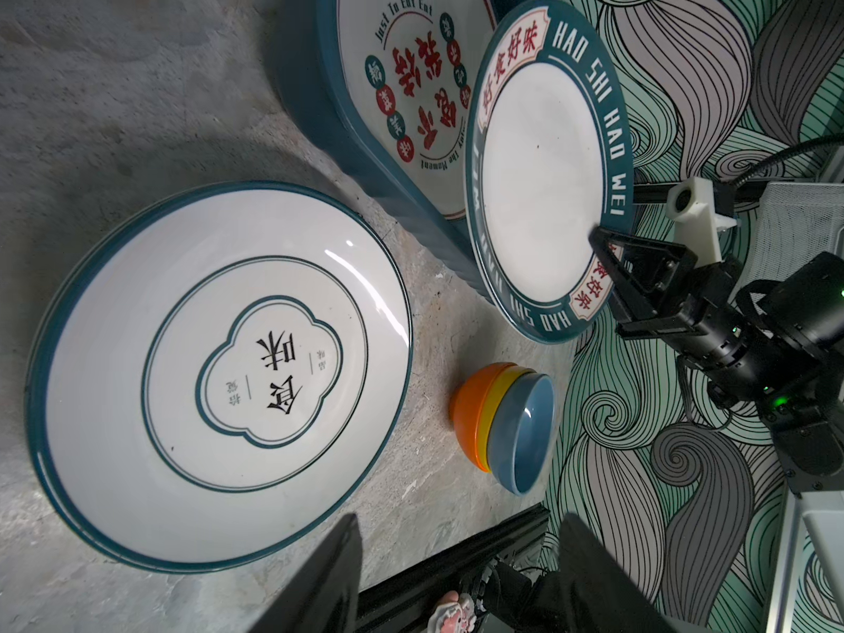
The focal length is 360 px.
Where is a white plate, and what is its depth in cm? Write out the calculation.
Position in the image: (222, 354)
Opposite edges: (119, 227), (316, 522)
Apparent size = √((316 - 119)² + (522 - 227)²) = 355 px
True size ≈ 18.8 cm
Depth = focal length · true size / apparent size = 360 · 18.8 / 355 = 19.1 cm
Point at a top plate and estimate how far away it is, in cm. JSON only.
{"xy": [549, 156], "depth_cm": 25.3}
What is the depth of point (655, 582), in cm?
70.0
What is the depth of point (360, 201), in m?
0.26
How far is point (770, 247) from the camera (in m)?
0.69
